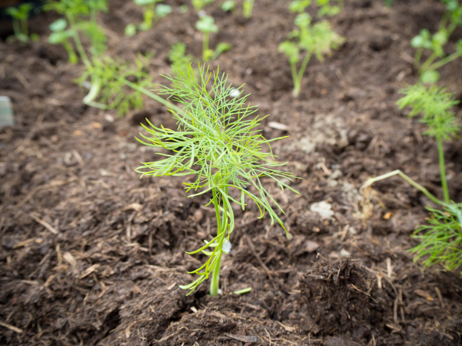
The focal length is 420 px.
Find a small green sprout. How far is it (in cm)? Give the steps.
Position in the image: (216, 157)
Edge pixels: (190, 66), (243, 290)
Size in pixels = √((243 − 190)² + (290 − 66)²) = 230 px
True size ≈ 12.4 cm
Distance = focal length × true size / size in pixels = 420 × 12.4 / 230 = 22.6 cm
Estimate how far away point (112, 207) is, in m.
0.297
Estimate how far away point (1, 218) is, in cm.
30.2
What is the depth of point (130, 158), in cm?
34.7
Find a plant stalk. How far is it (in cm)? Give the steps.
Position in the image: (442, 169)
Edge pixels: (438, 135), (446, 202)
Size in pixels = √((446 − 438)² + (202 − 135)²) = 67 px
True size ≈ 5.0 cm
Distance = focal length × true size / size in pixels = 420 × 5.0 / 67 = 31.3 cm
